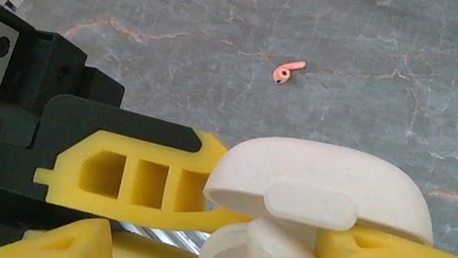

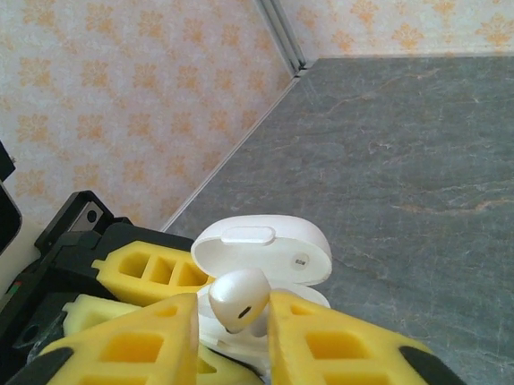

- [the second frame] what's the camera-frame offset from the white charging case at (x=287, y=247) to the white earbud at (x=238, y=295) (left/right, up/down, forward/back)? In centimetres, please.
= 1.4 left, 1.1 down, 0.7 back
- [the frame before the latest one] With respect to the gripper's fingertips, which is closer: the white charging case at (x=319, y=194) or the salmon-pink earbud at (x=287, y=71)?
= white charging case
